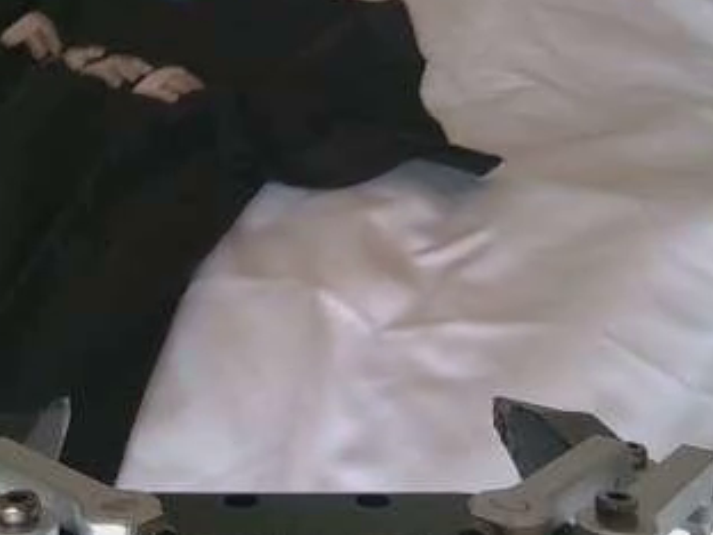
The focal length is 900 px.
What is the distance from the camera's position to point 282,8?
71.1cm

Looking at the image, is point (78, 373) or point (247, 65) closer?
point (78, 373)

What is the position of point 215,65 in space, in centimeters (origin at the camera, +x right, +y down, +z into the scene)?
(-9.9, -14.3, 62.1)

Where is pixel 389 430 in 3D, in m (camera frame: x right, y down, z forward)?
(0.012, 0.064, 0.362)

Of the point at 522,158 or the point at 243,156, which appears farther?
the point at 522,158

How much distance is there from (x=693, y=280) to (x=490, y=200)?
10.7cm

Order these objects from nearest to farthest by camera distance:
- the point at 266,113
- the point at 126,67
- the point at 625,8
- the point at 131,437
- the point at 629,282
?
the point at 131,437
the point at 629,282
the point at 266,113
the point at 126,67
the point at 625,8

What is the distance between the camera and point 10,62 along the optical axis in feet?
1.826

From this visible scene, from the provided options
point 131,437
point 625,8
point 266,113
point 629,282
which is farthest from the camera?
point 625,8

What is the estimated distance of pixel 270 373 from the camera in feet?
1.217

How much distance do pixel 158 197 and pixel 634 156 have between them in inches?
11.86

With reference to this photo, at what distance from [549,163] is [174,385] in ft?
0.963

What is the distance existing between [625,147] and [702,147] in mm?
58

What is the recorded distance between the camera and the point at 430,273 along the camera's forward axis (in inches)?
17.43

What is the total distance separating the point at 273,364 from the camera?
1.229ft

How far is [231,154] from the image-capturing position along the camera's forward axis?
1.535 feet

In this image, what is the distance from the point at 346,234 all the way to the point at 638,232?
14.4 centimetres

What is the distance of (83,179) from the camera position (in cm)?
45.6

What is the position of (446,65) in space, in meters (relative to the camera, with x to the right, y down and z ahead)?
(0.069, -0.157, 0.696)

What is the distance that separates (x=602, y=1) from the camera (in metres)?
0.853

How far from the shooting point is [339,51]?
632 mm

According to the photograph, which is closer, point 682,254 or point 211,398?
point 211,398

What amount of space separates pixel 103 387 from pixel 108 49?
36.0 cm
